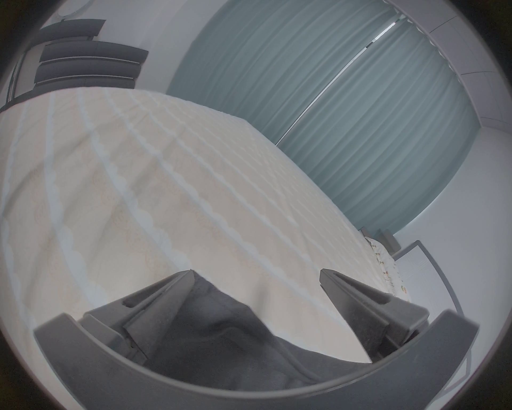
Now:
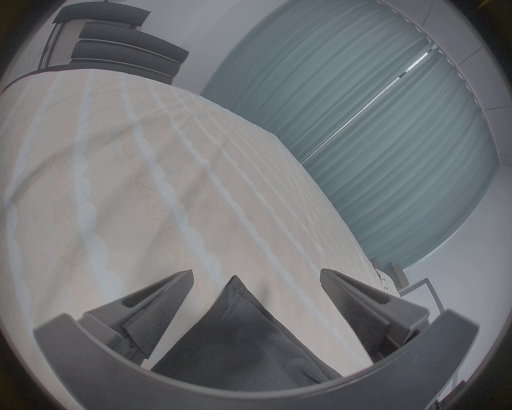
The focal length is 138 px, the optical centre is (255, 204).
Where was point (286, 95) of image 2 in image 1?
[252, 79]
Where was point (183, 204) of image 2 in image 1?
[134, 191]
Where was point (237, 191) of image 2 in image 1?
[191, 174]
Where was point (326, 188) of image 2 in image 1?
[305, 165]
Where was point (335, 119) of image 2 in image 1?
[304, 96]
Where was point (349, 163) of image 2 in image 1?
[323, 138]
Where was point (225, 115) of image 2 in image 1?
[186, 107]
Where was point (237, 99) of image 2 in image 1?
[203, 90]
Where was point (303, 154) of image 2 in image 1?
[277, 135]
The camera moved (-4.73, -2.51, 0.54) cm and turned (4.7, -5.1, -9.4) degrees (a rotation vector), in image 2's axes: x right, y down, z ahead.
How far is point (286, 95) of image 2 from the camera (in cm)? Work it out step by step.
In image 1: (252, 79)
Lens distortion: too large to triangulate
Depth ≈ 113.0 cm
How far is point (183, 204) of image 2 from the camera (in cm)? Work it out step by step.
In image 1: (134, 191)
Lens distortion: too large to triangulate
Depth ≈ 13.2 cm
